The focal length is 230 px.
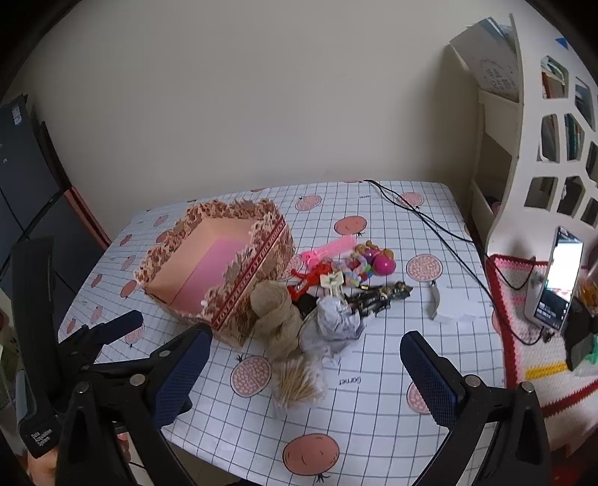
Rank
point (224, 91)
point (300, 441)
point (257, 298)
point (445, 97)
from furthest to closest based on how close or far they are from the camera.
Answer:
point (224, 91) → point (445, 97) → point (257, 298) → point (300, 441)

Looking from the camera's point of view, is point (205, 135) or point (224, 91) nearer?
point (224, 91)

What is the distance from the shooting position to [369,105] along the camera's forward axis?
0.454m

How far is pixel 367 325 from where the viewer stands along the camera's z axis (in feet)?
1.069

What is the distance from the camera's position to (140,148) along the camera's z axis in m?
0.684

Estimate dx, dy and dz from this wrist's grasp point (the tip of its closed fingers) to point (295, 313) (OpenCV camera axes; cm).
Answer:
(-1.2, 3.2, 18.1)

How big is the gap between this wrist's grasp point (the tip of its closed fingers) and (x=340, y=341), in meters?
0.170

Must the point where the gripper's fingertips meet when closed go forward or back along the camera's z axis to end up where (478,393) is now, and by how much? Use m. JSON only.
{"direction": "back", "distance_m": 0.076}

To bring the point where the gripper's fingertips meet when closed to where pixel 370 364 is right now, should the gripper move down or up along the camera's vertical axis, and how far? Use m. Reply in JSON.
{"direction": "down", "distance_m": 0.101}

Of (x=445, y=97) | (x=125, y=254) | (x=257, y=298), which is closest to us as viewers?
(x=257, y=298)

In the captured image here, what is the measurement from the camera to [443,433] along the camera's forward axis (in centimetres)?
18.8

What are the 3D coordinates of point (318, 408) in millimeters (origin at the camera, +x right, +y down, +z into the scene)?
(20, 189, 258)

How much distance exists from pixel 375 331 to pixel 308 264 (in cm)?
16.4

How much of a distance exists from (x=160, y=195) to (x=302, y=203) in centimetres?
71.8

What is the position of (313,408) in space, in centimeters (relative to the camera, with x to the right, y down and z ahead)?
(1.3, 19.0, 25.9)

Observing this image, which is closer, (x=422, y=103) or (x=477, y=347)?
(x=477, y=347)

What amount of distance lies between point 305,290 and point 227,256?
0.238 metres

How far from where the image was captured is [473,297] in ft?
0.989

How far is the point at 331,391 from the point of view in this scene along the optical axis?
27.0 cm

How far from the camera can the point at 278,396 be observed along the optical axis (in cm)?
26.0

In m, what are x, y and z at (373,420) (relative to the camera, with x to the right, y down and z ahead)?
(0.089, 0.197, 0.230)

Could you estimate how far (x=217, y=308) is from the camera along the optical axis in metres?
0.281

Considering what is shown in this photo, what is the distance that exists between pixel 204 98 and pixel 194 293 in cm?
56.8

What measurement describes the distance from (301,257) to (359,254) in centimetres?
11.2

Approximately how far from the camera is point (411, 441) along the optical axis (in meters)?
0.197

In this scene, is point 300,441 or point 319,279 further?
point 319,279

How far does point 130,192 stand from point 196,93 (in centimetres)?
71.4
